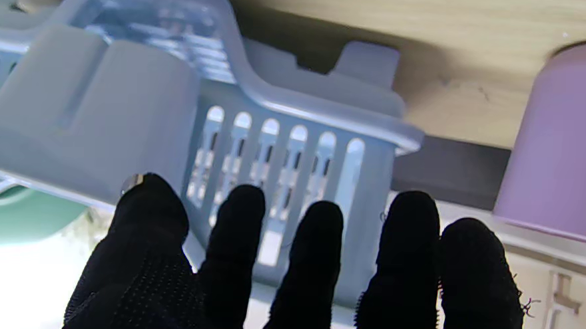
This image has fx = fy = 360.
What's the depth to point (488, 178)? 534 mm
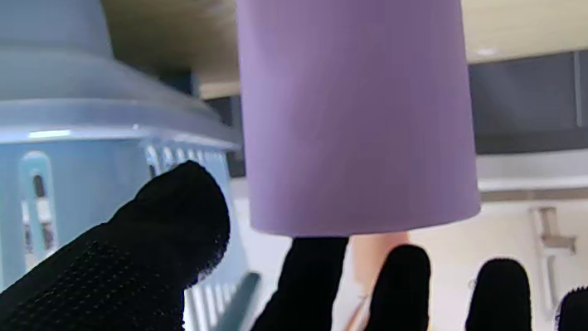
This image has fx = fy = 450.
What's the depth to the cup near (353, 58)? 109 mm
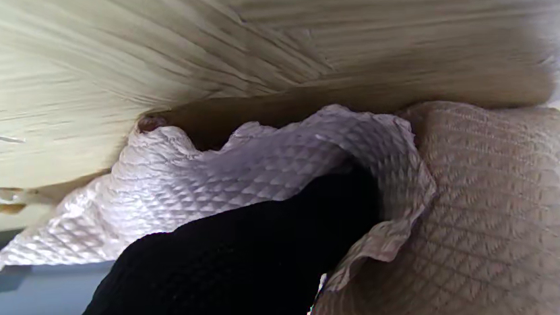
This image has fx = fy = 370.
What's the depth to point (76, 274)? 223 mm
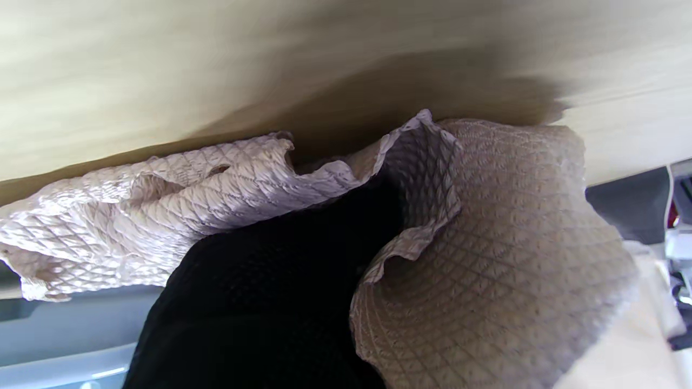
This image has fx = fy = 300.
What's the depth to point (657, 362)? 420 mm
